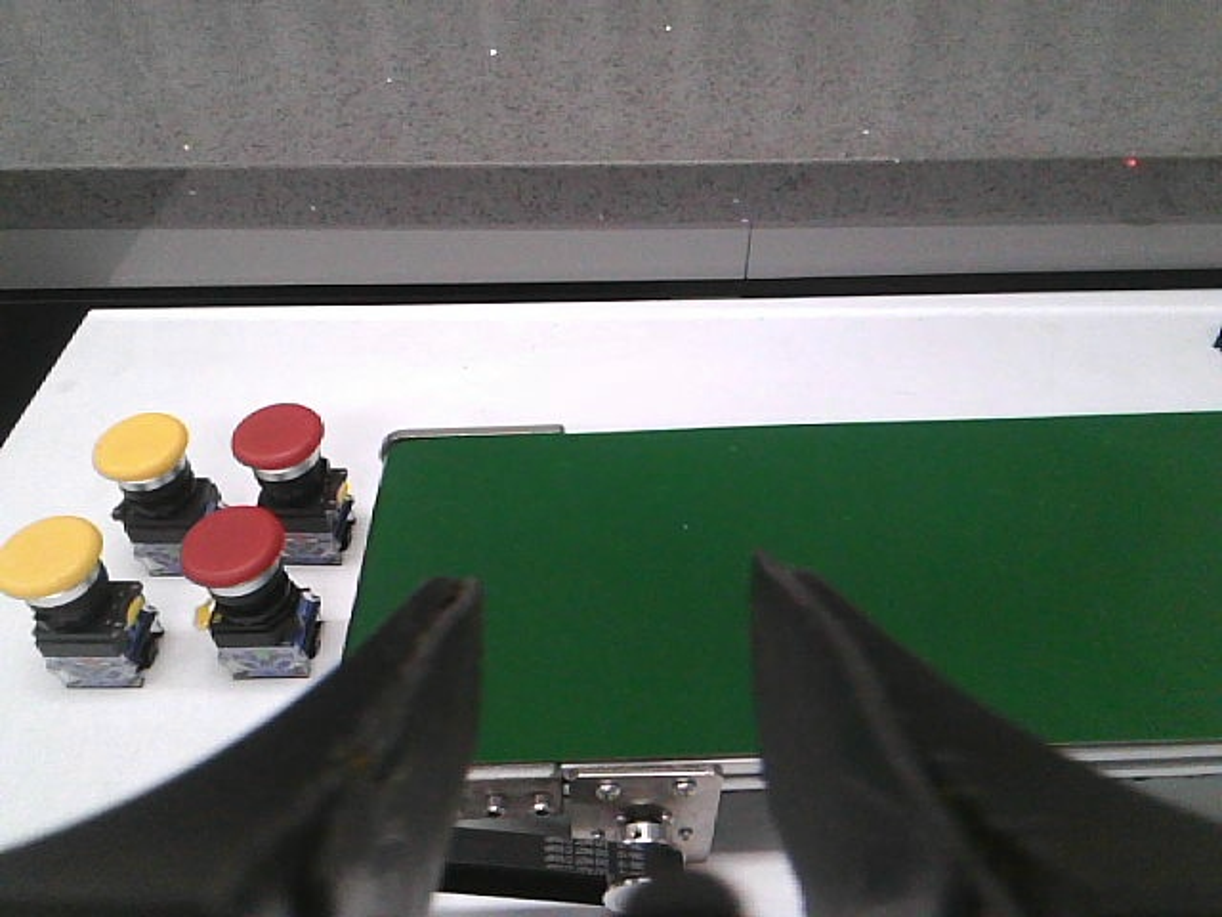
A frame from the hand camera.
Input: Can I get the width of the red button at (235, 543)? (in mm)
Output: about 37 millimeters
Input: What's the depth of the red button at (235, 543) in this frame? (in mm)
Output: about 358 millimeters
